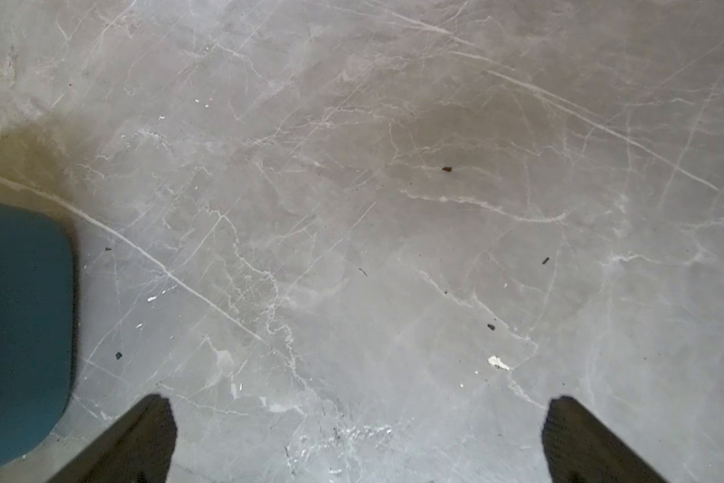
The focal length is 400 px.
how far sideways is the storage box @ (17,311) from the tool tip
Left by 18.9 cm

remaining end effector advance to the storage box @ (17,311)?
10.7 cm

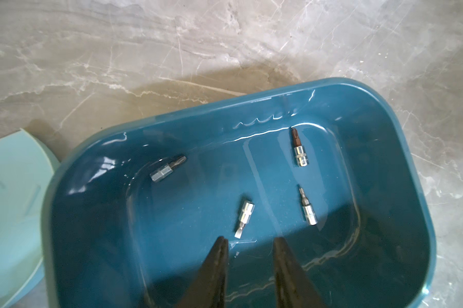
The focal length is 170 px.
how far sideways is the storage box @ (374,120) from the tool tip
Right by 10.5 cm

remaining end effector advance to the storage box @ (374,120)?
7.7 cm

